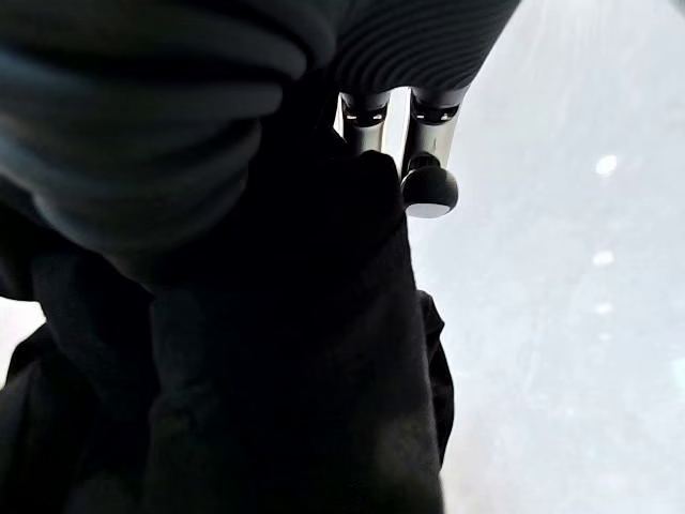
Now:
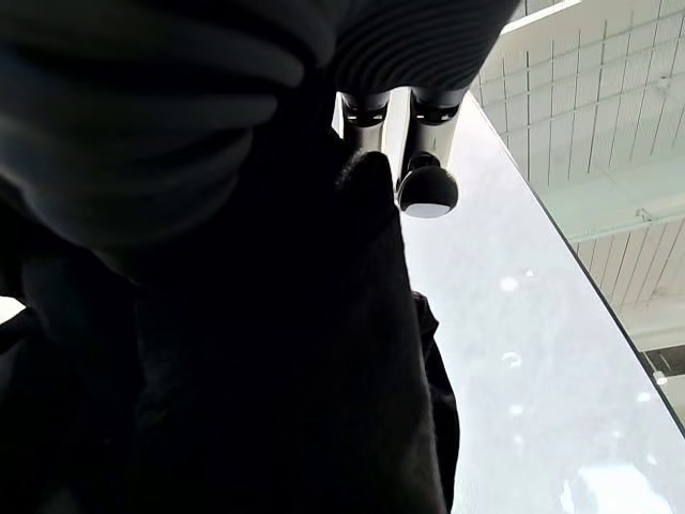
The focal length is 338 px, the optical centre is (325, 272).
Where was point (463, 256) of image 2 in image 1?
[590, 92]
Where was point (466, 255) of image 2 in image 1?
[593, 90]
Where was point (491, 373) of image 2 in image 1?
[635, 222]
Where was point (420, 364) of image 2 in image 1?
on the gripper
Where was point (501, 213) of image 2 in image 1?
[638, 27]
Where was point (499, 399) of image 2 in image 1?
[646, 250]
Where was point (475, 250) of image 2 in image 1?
[606, 80]
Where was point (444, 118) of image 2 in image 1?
on the gripper
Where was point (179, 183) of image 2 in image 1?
on the gripper
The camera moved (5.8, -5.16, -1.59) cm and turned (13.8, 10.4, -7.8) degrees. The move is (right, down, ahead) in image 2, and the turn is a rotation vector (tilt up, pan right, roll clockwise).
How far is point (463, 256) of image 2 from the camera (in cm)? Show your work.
Same point in image 1: (590, 92)
Lens distortion: small
With the camera's turn undone = (590, 92) rotated by (-13.8, -10.4, 7.8) degrees = (500, 226)
Disparity in x = 500 - 463 = 37 px
Pixels from centre = 500 - 325 = 175 px
Depth = (focal length * move right - pixels from centre * move ahead) / disparity = (338 * 5.8 - 175 * (-1.59)) / 37 = (1960.4 - (-278.25)) / 37 = 2238.65 / 37 = 60.5 cm
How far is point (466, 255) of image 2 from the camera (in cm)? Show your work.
Same point in image 1: (593, 90)
Lens distortion: small
With the camera's turn undone = (593, 90) rotated by (-13.8, -10.4, 7.8) degrees = (502, 225)
Disparity in x = 502 - 466 = 36 px
Pixels from centre = 502 - 325 = 177 px
Depth = (focal length * move right - pixels from centre * move ahead) / disparity = (338 * 5.8 - 177 * (-1.59)) / 36 = (1960.4 - (-281.43)) / 36 = 2241.83 / 36 = 62.3 cm
